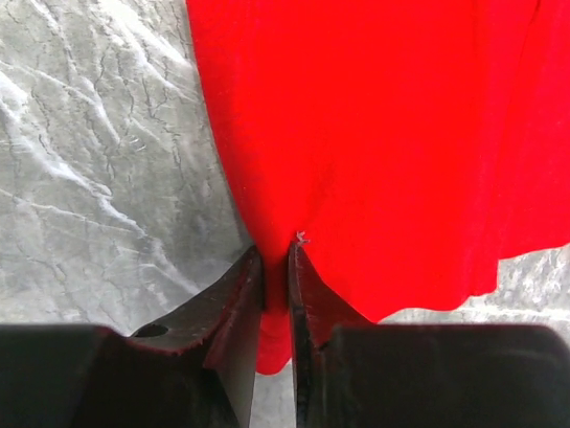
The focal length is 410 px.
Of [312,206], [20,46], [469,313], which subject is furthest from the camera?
[469,313]

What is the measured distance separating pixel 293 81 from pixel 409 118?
4.5 centimetres

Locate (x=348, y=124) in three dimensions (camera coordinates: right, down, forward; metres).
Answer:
(0.021, -0.030, 0.134)

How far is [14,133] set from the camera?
10.6cm

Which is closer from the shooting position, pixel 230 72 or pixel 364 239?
pixel 230 72

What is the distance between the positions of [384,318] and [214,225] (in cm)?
10.0

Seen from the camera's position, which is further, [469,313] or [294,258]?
[469,313]

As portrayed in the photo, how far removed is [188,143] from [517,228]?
15.5 cm

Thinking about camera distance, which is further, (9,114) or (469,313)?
(469,313)

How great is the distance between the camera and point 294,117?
0.416 ft

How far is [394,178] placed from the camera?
0.497 ft

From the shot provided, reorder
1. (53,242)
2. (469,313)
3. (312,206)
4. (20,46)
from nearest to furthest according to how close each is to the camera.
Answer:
(20,46) → (53,242) → (312,206) → (469,313)

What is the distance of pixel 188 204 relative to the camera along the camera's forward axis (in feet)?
0.436

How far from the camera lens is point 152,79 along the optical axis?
11.0 centimetres

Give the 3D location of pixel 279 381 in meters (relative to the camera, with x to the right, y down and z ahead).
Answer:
(-0.002, 0.078, 0.194)

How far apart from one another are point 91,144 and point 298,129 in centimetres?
6.0

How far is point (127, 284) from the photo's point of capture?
0.140 metres

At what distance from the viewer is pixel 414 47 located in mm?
127

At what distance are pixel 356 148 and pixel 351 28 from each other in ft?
0.127

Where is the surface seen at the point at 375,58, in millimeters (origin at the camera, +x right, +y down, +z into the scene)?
(28, -48, 125)

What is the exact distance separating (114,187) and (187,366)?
3.41 inches

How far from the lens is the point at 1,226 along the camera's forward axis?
0.383 feet

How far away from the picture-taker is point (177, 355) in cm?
4.5
